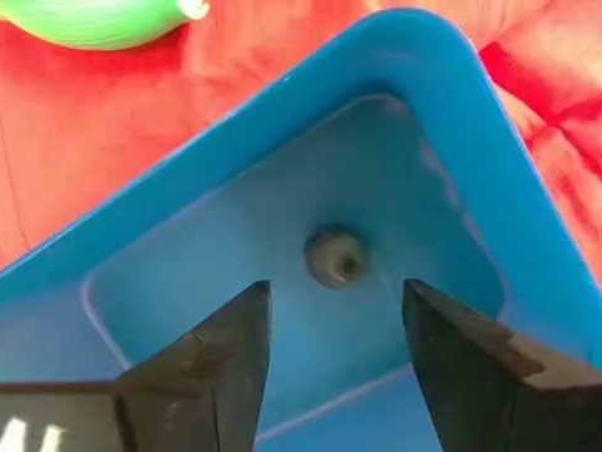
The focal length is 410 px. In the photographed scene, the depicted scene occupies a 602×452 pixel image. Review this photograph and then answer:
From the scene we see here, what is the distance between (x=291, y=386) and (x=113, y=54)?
16.1 cm

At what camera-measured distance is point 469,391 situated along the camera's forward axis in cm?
7.1

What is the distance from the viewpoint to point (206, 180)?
5.88 inches

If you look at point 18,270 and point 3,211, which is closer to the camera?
point 18,270

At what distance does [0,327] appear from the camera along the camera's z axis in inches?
5.81

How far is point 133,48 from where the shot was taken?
0.542ft

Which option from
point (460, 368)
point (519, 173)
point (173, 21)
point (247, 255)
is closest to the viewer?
point (460, 368)

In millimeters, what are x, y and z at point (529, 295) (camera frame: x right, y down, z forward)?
(82, 25, 145)

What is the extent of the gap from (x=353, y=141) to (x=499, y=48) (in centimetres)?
6.0

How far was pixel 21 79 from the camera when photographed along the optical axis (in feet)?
0.584

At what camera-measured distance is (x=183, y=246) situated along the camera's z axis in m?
0.179

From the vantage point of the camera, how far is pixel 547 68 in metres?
0.140

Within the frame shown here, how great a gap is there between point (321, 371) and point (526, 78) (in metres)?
0.140

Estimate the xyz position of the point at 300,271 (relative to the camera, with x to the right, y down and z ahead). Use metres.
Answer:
(0.000, 0.019, 0.172)

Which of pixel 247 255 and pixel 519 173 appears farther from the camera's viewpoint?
pixel 247 255

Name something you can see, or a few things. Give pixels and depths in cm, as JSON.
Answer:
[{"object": "tupperware", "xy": [528, 271], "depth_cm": 13.4}]

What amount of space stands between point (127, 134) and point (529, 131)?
0.158 m

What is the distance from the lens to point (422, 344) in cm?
9.1
